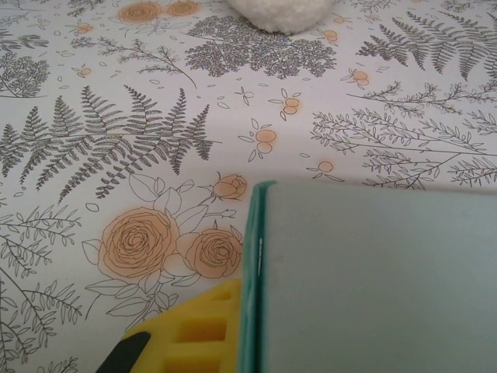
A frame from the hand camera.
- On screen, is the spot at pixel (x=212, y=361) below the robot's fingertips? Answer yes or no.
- Yes.
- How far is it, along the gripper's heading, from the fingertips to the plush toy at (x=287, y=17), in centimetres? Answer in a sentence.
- Ignoring sideways offset, the plush toy at (x=287, y=17) is ahead of the fingertips along the gripper's pointing direction by 19.7 cm.
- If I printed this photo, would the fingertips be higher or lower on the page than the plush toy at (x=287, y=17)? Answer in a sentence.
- The fingertips are lower in the photo.
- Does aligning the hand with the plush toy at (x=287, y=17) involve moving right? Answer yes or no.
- Yes.
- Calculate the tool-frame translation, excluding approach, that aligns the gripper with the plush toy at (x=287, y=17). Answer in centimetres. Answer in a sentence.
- The sideways and vertical offset from the gripper's axis to the plush toy at (x=287, y=17) is 2.6 cm right and 8.8 cm up.
